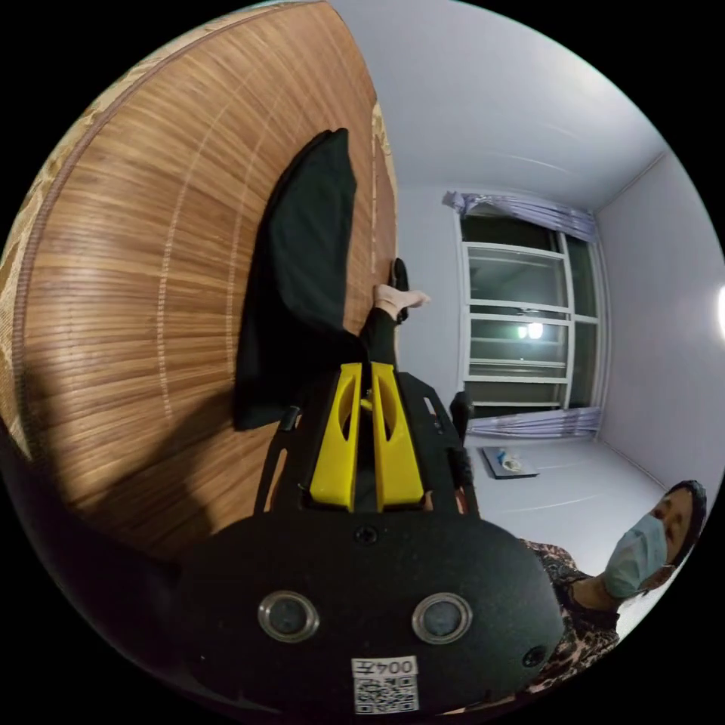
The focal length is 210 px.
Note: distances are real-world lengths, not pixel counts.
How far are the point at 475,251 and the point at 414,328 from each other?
1568mm

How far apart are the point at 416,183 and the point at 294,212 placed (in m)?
3.661

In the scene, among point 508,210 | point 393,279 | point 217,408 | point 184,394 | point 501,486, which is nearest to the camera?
point 184,394

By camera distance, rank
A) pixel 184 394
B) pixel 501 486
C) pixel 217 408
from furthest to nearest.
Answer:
pixel 501 486 → pixel 217 408 → pixel 184 394

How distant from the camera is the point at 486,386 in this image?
114.14 inches

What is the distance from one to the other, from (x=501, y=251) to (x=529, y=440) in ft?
9.609

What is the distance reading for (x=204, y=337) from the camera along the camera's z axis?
19.6cm

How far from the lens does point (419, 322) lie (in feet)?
9.429

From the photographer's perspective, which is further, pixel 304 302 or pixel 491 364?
pixel 491 364

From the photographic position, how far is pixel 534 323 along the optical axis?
8.486 feet

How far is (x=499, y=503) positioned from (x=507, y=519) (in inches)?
9.68

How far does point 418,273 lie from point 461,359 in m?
1.352

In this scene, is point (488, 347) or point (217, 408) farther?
point (488, 347)

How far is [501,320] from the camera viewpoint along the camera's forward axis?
2.723 m

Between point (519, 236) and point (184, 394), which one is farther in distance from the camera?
point (519, 236)

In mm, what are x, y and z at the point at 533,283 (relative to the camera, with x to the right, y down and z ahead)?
(2567, -1308, 2514)

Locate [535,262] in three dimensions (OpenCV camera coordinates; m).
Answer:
(2.641, -1.664, 2.455)

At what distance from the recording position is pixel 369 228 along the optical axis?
0.857m

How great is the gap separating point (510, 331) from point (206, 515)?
3.521 m

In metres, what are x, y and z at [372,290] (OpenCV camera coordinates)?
(0.030, -0.374, 0.976)

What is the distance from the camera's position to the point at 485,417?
292.2 centimetres

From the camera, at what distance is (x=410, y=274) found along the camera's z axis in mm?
2812

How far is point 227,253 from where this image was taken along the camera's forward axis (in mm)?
207
